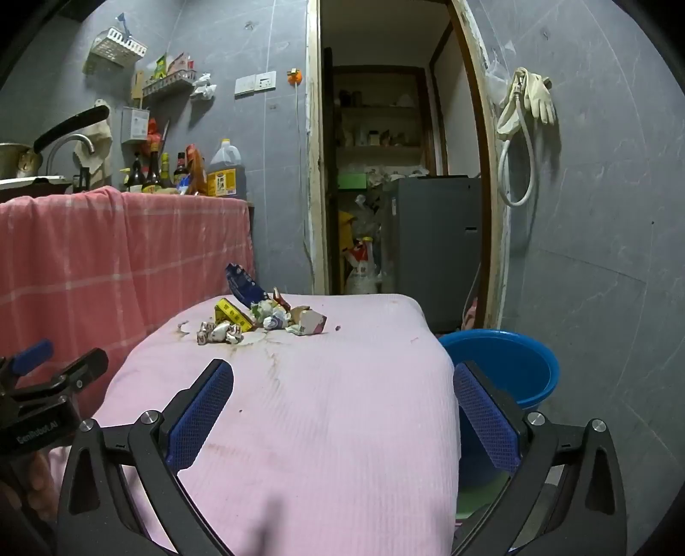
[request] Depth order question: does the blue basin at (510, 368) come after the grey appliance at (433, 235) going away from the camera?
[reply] nope
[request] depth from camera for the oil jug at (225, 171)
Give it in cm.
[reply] 79.7cm.
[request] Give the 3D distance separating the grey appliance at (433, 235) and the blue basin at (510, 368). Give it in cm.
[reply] Looks like 89.9cm.
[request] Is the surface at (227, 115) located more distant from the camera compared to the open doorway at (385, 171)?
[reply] nope
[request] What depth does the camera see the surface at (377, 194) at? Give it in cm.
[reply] 177.3cm from the camera.
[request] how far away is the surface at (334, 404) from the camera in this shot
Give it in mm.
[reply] Depth: 224mm.
